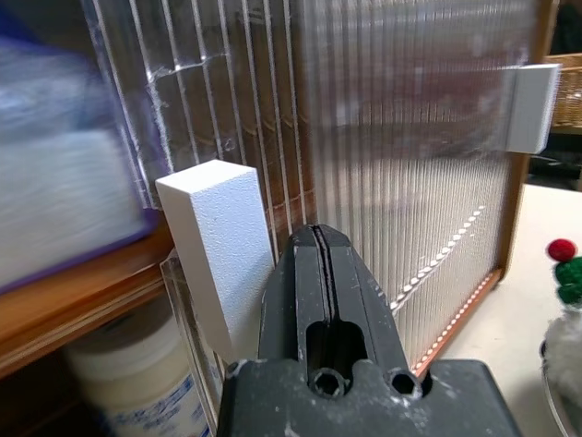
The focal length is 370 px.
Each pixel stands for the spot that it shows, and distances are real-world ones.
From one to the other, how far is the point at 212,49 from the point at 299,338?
0.077 metres

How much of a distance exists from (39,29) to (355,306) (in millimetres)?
103

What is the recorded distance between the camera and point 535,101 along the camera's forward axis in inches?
9.51

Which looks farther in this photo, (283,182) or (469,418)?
(283,182)

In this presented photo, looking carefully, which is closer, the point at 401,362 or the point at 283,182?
the point at 401,362

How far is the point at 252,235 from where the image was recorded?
0.092 m

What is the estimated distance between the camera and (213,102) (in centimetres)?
10.1

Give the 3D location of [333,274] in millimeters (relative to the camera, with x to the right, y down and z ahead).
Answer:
(9, 12, 79)

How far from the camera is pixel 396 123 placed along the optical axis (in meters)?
0.153

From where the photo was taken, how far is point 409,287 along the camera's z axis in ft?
0.632

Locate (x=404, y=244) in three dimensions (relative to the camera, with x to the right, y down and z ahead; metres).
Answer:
(0.056, 0.013, 0.179)

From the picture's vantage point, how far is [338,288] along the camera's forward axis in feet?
0.247

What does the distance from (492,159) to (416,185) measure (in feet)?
0.293

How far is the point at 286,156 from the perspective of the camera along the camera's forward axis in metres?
0.120

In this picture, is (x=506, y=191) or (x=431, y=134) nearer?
(x=431, y=134)

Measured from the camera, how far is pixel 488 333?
0.875 feet

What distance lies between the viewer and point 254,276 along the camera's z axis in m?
0.094

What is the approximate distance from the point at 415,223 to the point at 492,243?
0.421 ft

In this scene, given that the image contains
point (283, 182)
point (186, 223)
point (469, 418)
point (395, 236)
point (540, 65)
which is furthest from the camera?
point (540, 65)

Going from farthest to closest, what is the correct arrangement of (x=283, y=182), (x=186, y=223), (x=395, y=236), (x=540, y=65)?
(x=540, y=65) > (x=395, y=236) > (x=283, y=182) > (x=186, y=223)

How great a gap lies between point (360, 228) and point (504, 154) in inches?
5.92

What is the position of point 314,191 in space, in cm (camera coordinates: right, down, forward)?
(0.9, -1.0, 13.0)

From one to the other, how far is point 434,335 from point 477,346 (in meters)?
0.047
